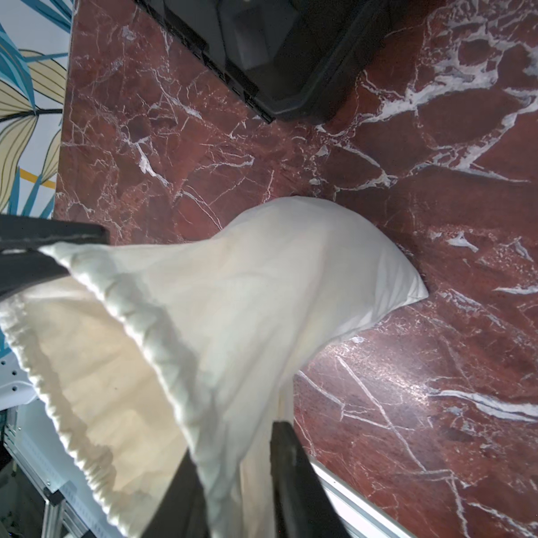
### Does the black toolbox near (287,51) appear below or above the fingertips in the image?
above

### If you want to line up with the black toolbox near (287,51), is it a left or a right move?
right

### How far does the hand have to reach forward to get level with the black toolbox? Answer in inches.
about 6.8 inches

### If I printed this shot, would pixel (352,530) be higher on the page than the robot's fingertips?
no

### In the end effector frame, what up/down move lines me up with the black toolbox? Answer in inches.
up: 4.6 inches

